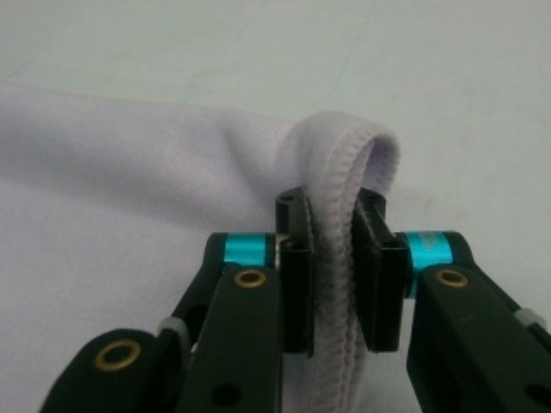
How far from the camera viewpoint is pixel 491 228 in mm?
126

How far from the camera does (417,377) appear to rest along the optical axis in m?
0.07

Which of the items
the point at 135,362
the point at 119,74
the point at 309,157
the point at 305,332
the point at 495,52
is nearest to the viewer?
the point at 135,362

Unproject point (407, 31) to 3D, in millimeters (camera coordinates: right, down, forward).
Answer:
(71, -94, 199)

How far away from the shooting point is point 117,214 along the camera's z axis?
146mm

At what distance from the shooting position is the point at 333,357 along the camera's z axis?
3.35 inches

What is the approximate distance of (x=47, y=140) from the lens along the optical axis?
0.544ft

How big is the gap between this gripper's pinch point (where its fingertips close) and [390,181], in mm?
40

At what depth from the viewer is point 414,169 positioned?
14.5 centimetres

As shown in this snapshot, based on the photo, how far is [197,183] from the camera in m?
0.13

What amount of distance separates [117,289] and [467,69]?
0.589 ft

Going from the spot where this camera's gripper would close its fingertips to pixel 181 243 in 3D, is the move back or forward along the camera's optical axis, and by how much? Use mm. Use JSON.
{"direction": "forward", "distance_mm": 20}

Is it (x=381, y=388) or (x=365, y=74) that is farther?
(x=365, y=74)

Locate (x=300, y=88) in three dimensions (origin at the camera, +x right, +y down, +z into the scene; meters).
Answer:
(0.013, -0.058, 0.185)

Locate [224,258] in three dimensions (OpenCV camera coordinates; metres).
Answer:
(-0.011, 0.011, 0.079)

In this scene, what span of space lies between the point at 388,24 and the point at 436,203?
0.12 metres

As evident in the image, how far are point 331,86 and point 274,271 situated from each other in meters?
0.14

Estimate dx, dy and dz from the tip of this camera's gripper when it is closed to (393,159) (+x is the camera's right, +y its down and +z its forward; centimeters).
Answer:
(2.3, -2.1, 0.1)

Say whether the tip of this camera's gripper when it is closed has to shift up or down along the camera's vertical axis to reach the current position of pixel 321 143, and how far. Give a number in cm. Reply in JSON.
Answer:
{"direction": "up", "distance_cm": 2.3}

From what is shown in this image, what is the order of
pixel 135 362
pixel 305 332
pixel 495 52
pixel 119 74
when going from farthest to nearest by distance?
pixel 119 74
pixel 495 52
pixel 305 332
pixel 135 362

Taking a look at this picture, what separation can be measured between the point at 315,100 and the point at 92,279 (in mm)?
123

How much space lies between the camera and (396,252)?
0.07 metres

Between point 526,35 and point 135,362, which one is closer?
point 135,362

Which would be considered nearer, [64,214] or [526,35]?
[64,214]

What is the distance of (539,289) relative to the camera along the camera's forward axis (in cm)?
11.1

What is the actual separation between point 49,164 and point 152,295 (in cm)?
8.3

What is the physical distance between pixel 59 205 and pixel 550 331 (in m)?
0.18
